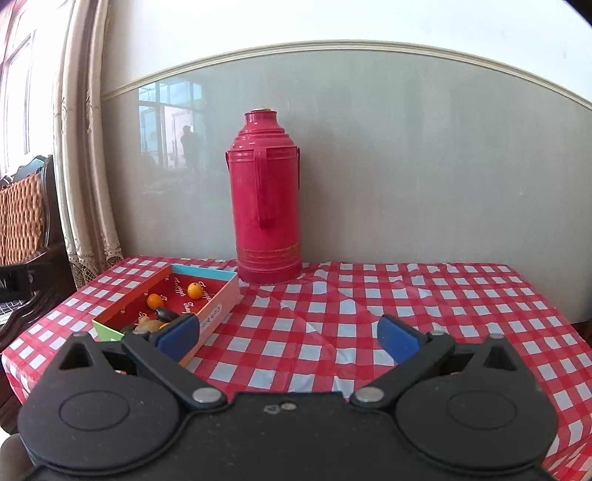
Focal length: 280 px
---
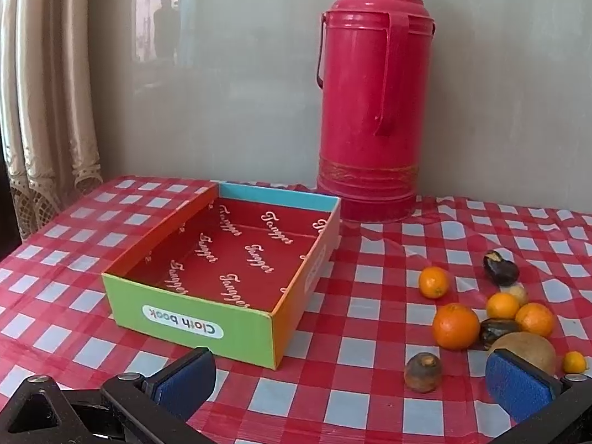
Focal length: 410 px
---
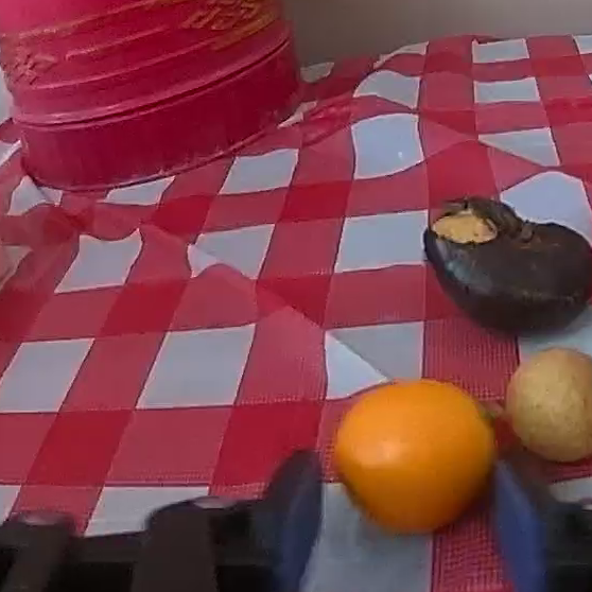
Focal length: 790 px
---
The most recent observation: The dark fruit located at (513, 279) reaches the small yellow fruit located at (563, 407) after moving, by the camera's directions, 0.005m to the right, 0.027m down and 0.039m back.
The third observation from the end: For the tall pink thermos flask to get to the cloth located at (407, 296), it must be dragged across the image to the right.
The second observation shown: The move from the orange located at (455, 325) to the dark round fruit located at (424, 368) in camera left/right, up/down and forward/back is 0.032m to the left, 0.026m down and 0.036m back.
